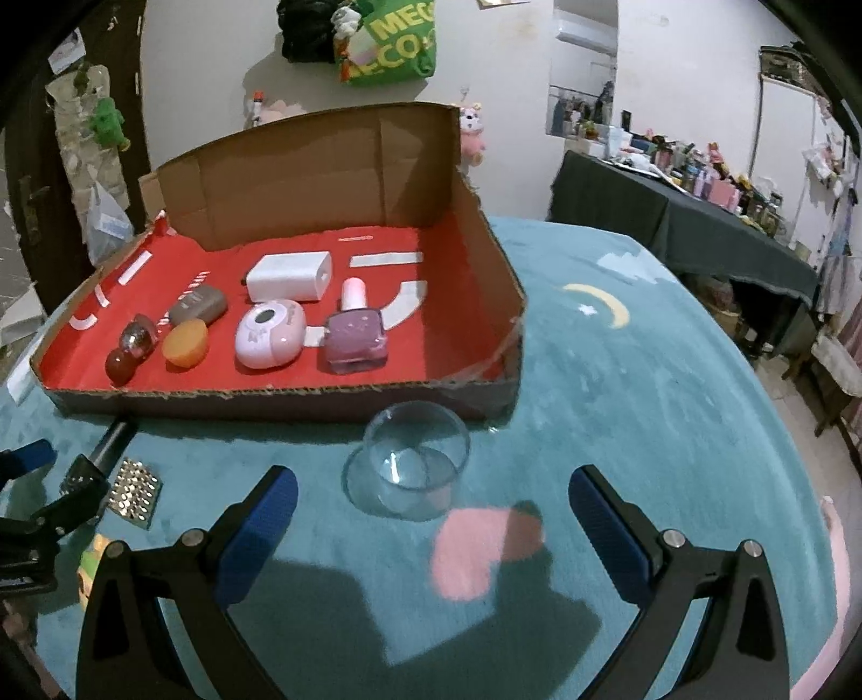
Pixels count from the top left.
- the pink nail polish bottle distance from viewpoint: 17.6cm
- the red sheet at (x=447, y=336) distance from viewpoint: 20.0cm
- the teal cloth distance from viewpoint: 17.1cm
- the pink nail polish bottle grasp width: 3.4cm
